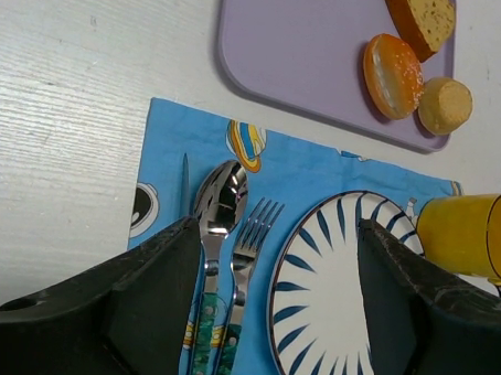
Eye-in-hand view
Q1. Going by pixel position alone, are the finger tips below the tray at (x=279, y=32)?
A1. Yes

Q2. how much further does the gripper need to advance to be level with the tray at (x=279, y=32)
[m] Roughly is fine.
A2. About 0.25 metres

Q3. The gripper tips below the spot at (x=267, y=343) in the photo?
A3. No

